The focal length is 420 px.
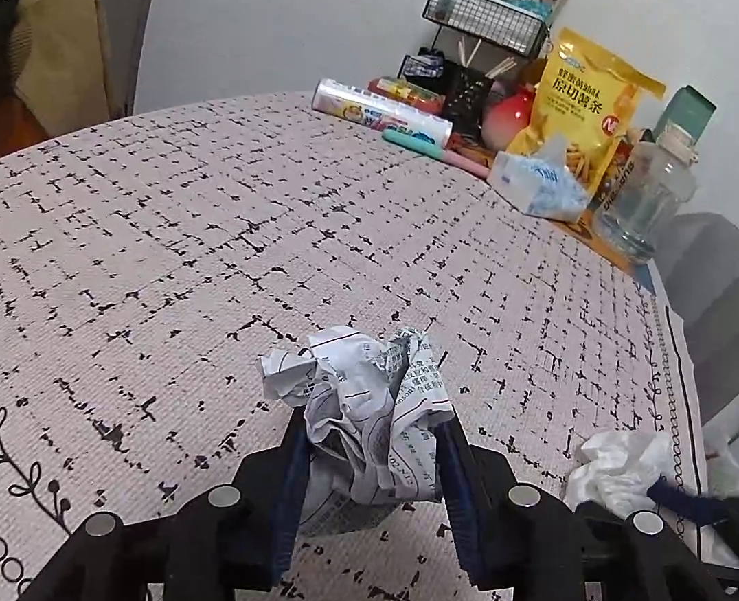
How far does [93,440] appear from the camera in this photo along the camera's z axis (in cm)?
14.6

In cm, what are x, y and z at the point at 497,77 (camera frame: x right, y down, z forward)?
(25.9, -45.5, 74.6)

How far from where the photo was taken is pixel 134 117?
38.9 cm

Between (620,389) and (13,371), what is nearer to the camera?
(13,371)

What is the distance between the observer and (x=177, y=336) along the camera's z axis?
0.205 meters

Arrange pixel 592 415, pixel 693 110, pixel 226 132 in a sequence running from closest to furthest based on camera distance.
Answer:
pixel 592 415 → pixel 226 132 → pixel 693 110

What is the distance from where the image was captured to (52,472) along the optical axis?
127 mm

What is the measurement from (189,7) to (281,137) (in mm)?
1293

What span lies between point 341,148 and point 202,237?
25.6 cm

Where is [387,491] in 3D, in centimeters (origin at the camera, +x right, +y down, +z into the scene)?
(0.5, 4.8, 9.9)

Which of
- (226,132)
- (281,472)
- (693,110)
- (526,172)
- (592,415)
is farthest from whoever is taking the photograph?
(693,110)

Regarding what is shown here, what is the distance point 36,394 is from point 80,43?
0.574 meters

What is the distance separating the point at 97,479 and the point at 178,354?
0.259ft

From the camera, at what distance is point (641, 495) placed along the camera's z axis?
182mm

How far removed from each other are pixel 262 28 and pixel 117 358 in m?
1.308

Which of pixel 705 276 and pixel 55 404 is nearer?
pixel 55 404

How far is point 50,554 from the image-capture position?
0.103 meters

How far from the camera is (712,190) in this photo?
737 millimetres

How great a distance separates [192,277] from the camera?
241 mm

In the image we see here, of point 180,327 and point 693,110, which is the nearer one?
point 180,327

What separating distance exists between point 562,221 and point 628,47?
579 mm

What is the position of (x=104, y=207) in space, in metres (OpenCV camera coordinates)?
(-0.194, -0.069, 0.261)

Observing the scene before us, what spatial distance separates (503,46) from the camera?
0.733m
